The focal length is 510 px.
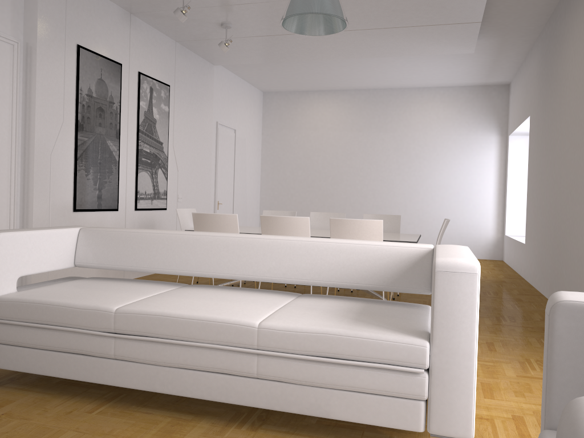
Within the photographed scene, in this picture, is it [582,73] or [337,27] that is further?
[582,73]

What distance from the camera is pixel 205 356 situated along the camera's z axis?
2.36m

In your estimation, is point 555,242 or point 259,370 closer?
point 259,370

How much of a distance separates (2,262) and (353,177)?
8.73 meters

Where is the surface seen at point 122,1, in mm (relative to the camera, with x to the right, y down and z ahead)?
(-1966, -2406, 5877)

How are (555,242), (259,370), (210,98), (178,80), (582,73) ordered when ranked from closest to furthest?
(259,370), (582,73), (555,242), (178,80), (210,98)

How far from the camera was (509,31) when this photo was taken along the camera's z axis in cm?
698

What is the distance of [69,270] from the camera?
5.36 meters

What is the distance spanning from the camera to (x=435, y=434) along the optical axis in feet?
6.86

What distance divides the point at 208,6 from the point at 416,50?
3.17 m

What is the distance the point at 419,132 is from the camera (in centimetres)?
1053

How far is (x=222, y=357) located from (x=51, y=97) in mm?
3849

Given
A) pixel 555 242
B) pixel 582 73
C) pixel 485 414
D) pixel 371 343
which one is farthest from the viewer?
pixel 555 242

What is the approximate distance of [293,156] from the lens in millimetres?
11285

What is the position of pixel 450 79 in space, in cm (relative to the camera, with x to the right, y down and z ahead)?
(306, -249, 978)

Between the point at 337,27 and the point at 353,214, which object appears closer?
the point at 337,27

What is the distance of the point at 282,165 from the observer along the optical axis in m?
11.4

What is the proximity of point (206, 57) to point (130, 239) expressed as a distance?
558cm

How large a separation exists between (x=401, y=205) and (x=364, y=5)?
5.55 m

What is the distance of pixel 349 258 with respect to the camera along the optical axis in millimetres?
2806

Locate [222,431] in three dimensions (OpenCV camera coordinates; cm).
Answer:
(-32, 103, 233)

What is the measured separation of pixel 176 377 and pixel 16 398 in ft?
3.02

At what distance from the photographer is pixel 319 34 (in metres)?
3.61
